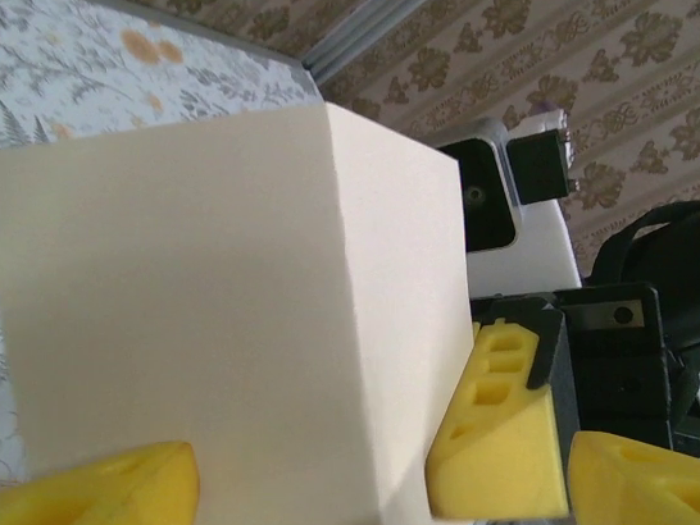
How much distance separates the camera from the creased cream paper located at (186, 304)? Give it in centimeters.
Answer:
I'd estimate 8.6 cm.
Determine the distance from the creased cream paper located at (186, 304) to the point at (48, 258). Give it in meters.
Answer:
They're about 0.024 m apart.
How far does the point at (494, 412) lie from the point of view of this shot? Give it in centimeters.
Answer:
It's roughly 12.0 cm from the lens.
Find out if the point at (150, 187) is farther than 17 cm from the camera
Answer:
Nope
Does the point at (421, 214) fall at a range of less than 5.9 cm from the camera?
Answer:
Nope
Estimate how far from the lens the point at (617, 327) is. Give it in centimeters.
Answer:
Looks like 16.7 cm.
